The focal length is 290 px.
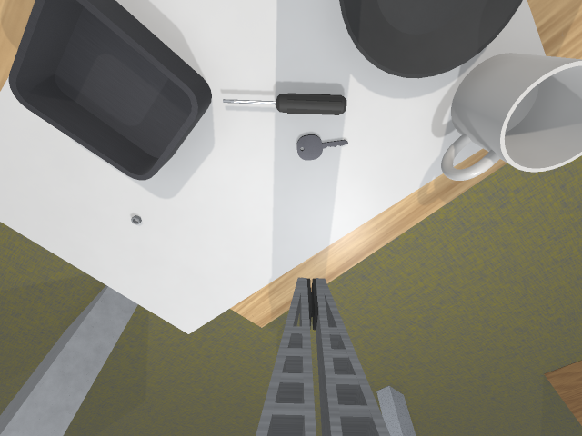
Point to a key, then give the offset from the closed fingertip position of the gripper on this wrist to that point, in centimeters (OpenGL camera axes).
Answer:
(315,146), offset (1.6, 10.3, -16.9)

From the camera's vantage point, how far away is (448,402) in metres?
2.057

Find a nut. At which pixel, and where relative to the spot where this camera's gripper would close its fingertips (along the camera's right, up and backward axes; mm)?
(136, 222), offset (-194, 25, -222)

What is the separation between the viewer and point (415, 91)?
0.880 feet

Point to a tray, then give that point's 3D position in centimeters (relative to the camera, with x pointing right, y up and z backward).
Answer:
(107, 84), at (-16.7, 12.3, -26.4)

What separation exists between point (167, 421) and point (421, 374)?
1.924m

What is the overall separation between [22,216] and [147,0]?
0.963ft

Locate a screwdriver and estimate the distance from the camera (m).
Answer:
[304, 104], 0.259 m

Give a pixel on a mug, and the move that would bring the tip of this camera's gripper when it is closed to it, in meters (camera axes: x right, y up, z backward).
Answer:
(532, 123), offset (0.214, 0.116, -0.140)

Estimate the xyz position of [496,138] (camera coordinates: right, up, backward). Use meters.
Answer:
(0.154, 0.060, -0.216)

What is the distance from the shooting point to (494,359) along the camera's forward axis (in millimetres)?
1764

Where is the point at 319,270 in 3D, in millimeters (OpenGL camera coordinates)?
(39, -71, -390)

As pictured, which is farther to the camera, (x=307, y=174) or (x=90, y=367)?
(x=90, y=367)

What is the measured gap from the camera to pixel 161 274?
397 millimetres

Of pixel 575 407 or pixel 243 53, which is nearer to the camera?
pixel 243 53

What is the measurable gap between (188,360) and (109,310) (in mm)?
767

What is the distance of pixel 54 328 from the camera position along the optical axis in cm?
163.3

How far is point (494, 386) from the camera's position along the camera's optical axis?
6.344ft

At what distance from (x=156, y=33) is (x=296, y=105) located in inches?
5.21

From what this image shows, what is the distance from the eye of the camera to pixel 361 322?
5.193 ft

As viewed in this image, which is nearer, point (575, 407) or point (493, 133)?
point (493, 133)

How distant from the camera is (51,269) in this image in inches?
54.66
